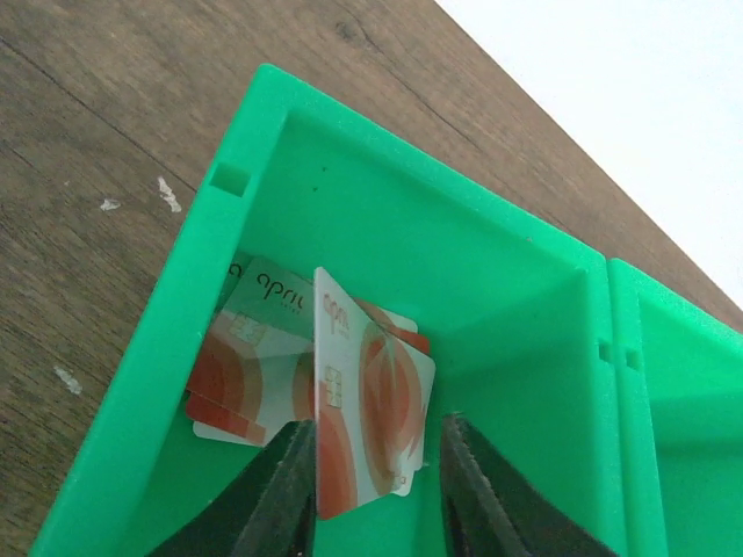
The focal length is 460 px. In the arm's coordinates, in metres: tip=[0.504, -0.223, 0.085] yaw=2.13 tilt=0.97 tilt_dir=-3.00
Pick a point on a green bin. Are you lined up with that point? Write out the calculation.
Green bin: pixel (308, 188)
Where the gripper would land, going straight down: (339, 453)
Error right in the picture ≈ -0.014 m
Error up in the picture ≈ 0.070 m
Picture right, in the arm's axes = (cos(yaw), sin(yaw)) = (cos(2.13), sin(2.13)) = (-0.531, 0.848)
Picture up, in the arm's axes = (-sin(yaw), cos(yaw)) = (-0.848, -0.531)
Move = error right * picture right + error up * picture up = -0.014 * (-0.531, 0.848) + 0.070 * (-0.848, -0.531) = (-0.052, -0.049) m
New position = tip + move = (0.504, -0.223) + (-0.052, -0.049) = (0.452, -0.272) m
Distance to move = sqrt((-0.052)^2 + (-0.049)^2) = 0.071 m
Lined up (within 0.02 m)? 0.071 >= 0.02, so no
